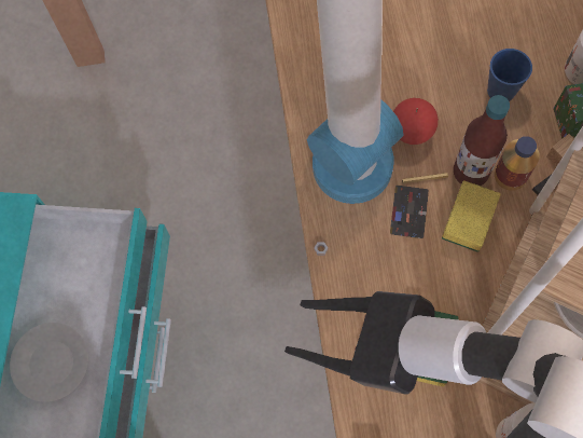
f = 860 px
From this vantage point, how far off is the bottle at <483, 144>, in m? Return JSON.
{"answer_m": 1.26}
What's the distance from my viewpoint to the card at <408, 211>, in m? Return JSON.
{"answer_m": 1.39}
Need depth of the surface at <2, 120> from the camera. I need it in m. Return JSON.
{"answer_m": 2.40}
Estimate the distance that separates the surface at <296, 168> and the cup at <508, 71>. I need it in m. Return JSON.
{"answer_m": 0.39}
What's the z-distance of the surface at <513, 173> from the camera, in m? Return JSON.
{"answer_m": 1.34}
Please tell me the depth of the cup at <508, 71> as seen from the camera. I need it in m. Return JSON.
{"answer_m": 1.45}
